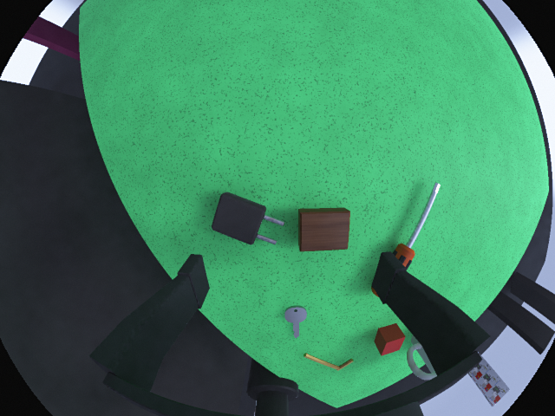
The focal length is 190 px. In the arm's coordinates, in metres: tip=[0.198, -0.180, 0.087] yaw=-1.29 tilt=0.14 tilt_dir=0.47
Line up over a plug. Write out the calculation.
Plug: at (241, 218)
Going straight down, the gripper lands at: (289, 236)
Error right in the image ≈ -0.042 m
Error up in the image ≈ 0.020 m
Image right, in the arm's axes = (cos(yaw), sin(yaw)) = (cos(-1.29), sin(-1.29)) = (0.277, -0.961)
Image up, in the arm's axes = (-sin(yaw), cos(yaw)) = (0.961, 0.277)
Move = error right * image right + error up * image up = -0.042 * (0.277, -0.961) + 0.020 * (0.961, 0.277) = (0.008, 0.046) m
Target = tip + move = (0.198, -0.180) + (0.008, 0.046) = (0.206, -0.134) m
Distance to move = sqrt(0.008^2 + 0.046^2) = 0.047 m
Lined up before the move (within 0.02 m)? 0.047 >= 0.02, so no
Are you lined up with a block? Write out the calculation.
Block: at (323, 229)
Going straight down, the gripper lands at: (289, 236)
Error right in the image ≈ 0.028 m
Error up in the image ≈ 0.013 m
Image right, in the arm's axes = (cos(yaw), sin(yaw)) = (cos(-1.29), sin(-1.29)) = (0.277, -0.961)
Image up, in the arm's axes = (-sin(yaw), cos(yaw)) = (0.961, 0.277)
Move = error right * image right + error up * image up = 0.028 * (0.277, -0.961) + 0.013 * (0.961, 0.277) = (0.020, -0.023) m
Target = tip + move = (0.198, -0.180) + (0.020, -0.023) = (0.218, -0.203) m
Distance to move = sqrt(0.020^2 + (-0.023)^2) = 0.030 m
Lined up (within 0.02 m)? 0.030 >= 0.02, so no
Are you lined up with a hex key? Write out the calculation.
Hex key: at (328, 363)
Going straight down, the gripper lands at: (289, 236)
Error right in the image ≈ 0.063 m
Error up in the image ≈ -0.206 m
Image right, in the arm's axes = (cos(yaw), sin(yaw)) = (cos(-1.29), sin(-1.29)) = (0.277, -0.961)
Image up, in the arm's axes = (-sin(yaw), cos(yaw)) = (0.961, 0.277)
Move = error right * image right + error up * image up = 0.063 * (0.277, -0.961) + (-0.206) * (0.961, 0.277) = (-0.181, -0.118) m
Target = tip + move = (0.198, -0.180) + (-0.181, -0.118) = (0.017, -0.298) m
Distance to move = sqrt((-0.181)^2 + (-0.118)^2) = 0.216 m
Lined up (within 0.02 m)? 0.216 >= 0.02, so no
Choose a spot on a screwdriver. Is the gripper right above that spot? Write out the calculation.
Screwdriver: at (406, 250)
Going straight down, the gripper lands at: (289, 236)
Error right in the image ≈ 0.118 m
Error up in the image ≈ -0.012 m
Image right, in the arm's axes = (cos(yaw), sin(yaw)) = (cos(-1.29), sin(-1.29)) = (0.277, -0.961)
Image up, in the arm's axes = (-sin(yaw), cos(yaw)) = (0.961, 0.277)
Move = error right * image right + error up * image up = 0.118 * (0.277, -0.961) + (-0.012) * (0.961, 0.277) = (0.021, -0.117) m
Target = tip + move = (0.198, -0.180) + (0.021, -0.117) = (0.219, -0.297) m
Distance to move = sqrt(0.021^2 + (-0.117)^2) = 0.119 m
Lined up (within 0.02 m)? 0.119 >= 0.02, so no
